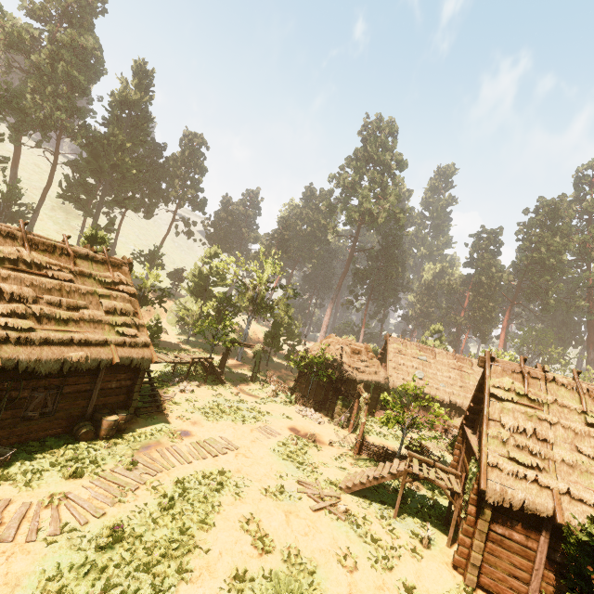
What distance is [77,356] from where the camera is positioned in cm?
1186

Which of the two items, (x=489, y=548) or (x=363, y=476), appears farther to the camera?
(x=363, y=476)

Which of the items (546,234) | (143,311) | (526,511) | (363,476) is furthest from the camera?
(546,234)

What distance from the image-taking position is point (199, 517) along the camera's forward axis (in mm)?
10000

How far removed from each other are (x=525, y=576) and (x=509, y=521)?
163 centimetres

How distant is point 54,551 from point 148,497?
2904 mm

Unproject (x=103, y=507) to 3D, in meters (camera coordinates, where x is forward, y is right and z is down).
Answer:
(9.38, -6.11, 6.64)

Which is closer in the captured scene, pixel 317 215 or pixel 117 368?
pixel 117 368

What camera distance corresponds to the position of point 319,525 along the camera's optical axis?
11.3 m

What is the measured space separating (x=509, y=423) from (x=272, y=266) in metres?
29.5

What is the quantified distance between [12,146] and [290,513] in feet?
339

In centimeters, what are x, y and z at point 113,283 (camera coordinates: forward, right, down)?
(1568, -968, -71)

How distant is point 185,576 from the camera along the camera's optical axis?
807 centimetres

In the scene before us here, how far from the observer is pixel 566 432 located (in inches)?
450

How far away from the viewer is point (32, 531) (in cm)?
793

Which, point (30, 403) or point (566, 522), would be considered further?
point (30, 403)

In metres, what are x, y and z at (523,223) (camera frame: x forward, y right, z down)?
(61.75, 47.18, -15.34)

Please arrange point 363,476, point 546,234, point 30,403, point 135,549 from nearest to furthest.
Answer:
point 135,549 < point 30,403 < point 363,476 < point 546,234

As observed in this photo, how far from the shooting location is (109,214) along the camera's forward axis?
50875 mm

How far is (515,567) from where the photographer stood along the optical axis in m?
10.0

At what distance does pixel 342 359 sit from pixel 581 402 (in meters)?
16.8

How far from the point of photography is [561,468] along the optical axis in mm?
10516

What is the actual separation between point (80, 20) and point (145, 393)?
59.1m
